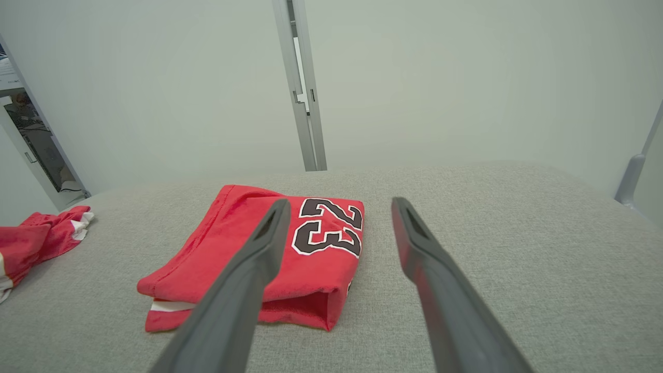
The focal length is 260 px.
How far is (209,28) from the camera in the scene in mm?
716

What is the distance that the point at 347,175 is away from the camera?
49.0 cm

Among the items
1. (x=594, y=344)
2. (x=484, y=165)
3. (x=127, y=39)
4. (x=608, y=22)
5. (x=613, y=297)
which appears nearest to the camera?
(x=594, y=344)

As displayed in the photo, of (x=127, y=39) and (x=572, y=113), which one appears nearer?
(x=572, y=113)

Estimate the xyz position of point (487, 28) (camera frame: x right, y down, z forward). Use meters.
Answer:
(0.394, -0.396, 0.628)

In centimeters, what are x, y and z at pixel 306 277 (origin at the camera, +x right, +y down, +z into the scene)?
(-2.1, 8.0, 22.0)

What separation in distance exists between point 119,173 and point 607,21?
1630 mm

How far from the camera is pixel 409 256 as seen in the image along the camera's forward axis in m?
0.09

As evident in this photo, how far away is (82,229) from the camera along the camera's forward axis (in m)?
0.42

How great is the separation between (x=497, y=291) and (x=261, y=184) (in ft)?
1.36

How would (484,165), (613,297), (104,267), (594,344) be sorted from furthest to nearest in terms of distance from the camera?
1. (484,165)
2. (104,267)
3. (613,297)
4. (594,344)

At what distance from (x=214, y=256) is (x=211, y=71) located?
0.69m

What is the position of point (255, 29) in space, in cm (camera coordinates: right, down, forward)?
(-21.1, -43.4, 70.3)

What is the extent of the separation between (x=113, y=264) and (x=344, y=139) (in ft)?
2.10

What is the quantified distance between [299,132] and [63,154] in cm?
100.0

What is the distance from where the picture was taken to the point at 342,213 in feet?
1.00

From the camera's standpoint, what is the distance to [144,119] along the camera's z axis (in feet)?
2.88

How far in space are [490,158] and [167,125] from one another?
1069 millimetres

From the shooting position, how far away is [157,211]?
45.4cm

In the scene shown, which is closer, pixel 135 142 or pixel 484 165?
pixel 484 165

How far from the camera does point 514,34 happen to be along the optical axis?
0.62m

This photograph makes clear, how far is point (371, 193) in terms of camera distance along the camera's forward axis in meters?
0.41
